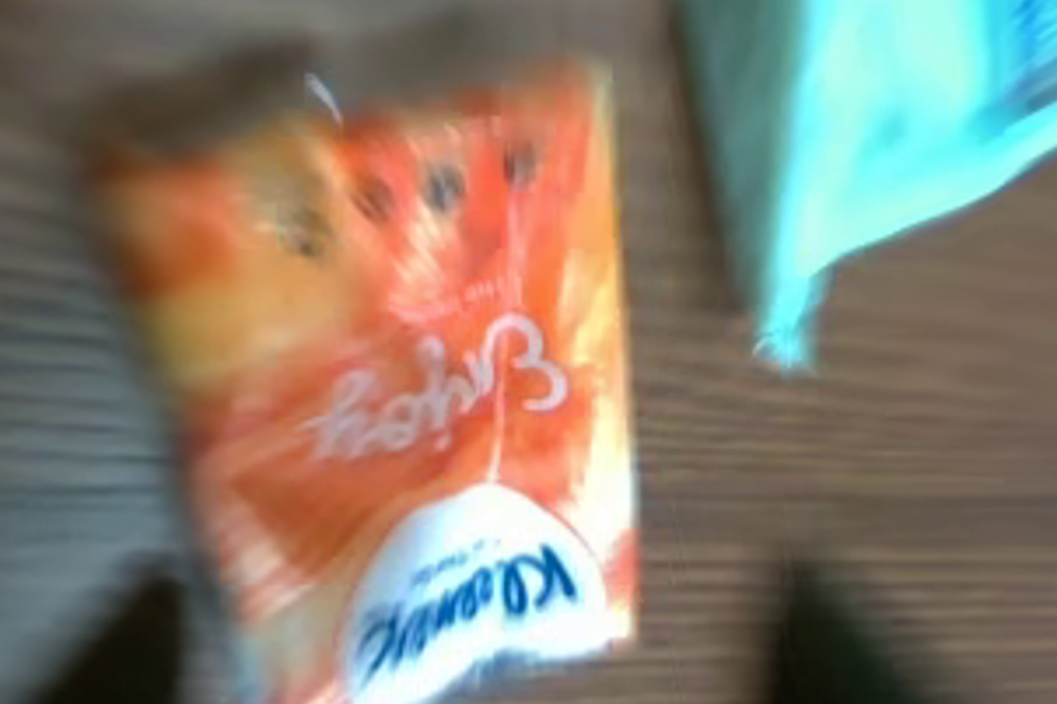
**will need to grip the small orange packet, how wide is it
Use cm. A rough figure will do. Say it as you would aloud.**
Five centimetres

